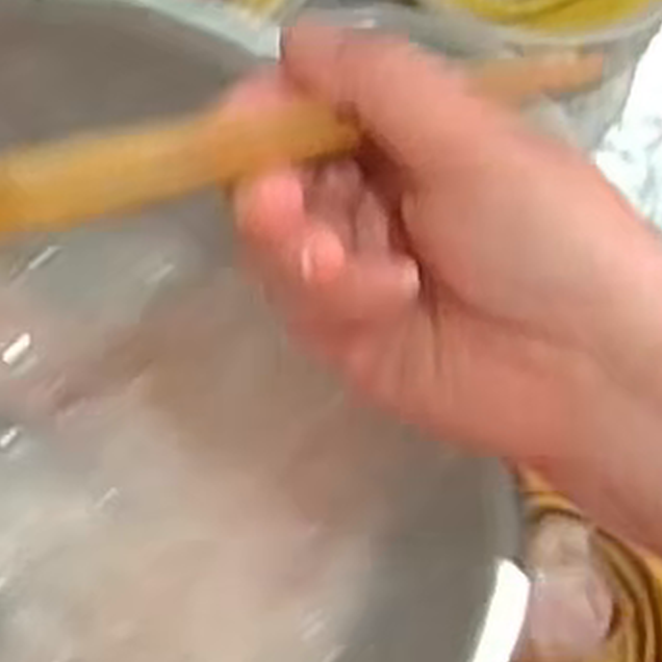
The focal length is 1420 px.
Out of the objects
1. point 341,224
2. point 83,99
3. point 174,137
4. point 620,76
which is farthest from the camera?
point 620,76

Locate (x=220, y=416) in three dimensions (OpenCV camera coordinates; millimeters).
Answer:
(-38, 30, 487)

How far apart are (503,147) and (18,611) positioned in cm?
24.8

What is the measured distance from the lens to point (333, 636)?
460mm

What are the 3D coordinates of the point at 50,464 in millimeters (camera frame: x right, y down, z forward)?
(-96, 46, 483)

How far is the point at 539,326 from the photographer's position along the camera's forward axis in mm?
324

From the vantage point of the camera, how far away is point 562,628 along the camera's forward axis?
603 millimetres

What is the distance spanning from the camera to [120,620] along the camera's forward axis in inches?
18.20

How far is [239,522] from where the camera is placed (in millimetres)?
479

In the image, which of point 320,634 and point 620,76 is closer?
point 320,634

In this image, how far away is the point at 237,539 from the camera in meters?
0.478

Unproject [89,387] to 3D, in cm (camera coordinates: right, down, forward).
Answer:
(-8.3, 2.0, 48.6)

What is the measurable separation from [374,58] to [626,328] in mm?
86

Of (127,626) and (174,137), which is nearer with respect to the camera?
(174,137)

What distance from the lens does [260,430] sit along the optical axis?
1.588 ft

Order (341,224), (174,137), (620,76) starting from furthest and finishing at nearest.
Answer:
(620,76) > (341,224) > (174,137)

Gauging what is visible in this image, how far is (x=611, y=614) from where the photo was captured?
0.603 meters

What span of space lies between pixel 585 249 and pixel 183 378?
200mm

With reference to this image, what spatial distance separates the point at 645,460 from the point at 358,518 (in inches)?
6.46

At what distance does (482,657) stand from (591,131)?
352mm

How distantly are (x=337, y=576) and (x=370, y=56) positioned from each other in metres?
0.196

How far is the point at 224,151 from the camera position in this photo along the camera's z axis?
31.8 centimetres
